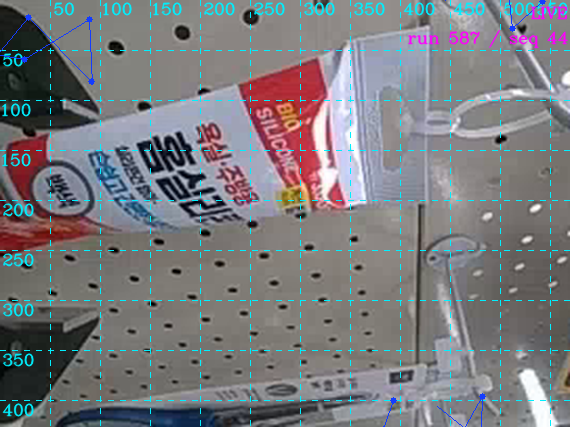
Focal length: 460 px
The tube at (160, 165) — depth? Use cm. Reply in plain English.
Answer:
Somewhere near 11.2 centimeters.
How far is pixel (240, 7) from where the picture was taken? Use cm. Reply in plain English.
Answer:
I'd say 18.4 centimeters.
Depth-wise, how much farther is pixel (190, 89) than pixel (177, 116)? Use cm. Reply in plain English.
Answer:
I'd say 9.7 centimeters.
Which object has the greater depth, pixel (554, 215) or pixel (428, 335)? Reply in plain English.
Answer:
Pixel (428, 335) is further away.
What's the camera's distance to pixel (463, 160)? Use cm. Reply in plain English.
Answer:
About 24.4 centimeters.
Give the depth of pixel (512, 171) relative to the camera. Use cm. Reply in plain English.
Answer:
That's 25.1 centimeters.
